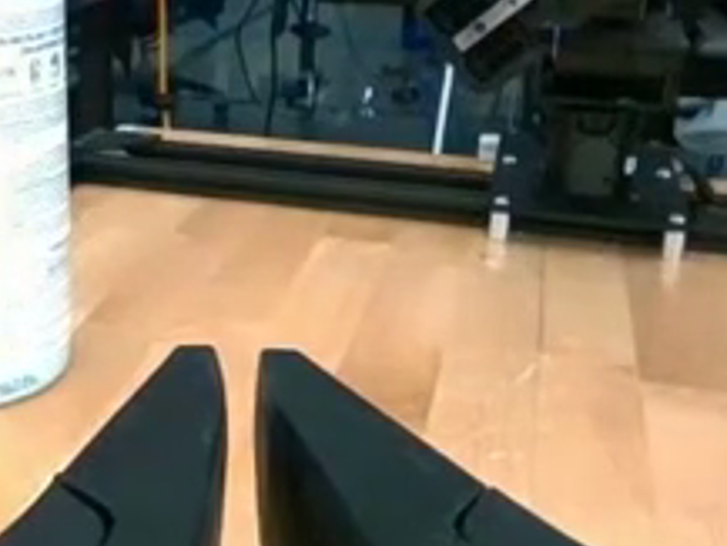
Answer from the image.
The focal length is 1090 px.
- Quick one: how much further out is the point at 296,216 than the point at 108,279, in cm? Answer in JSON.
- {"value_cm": 14.1}
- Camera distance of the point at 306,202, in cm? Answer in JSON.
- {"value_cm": 79.9}
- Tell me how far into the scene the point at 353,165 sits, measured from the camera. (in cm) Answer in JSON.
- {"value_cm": 85.6}
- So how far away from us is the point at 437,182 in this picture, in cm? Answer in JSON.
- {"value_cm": 83.4}
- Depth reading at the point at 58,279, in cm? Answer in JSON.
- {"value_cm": 49.8}
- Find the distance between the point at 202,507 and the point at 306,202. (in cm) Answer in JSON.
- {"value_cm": 73.0}
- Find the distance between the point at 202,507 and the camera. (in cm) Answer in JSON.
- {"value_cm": 7.2}
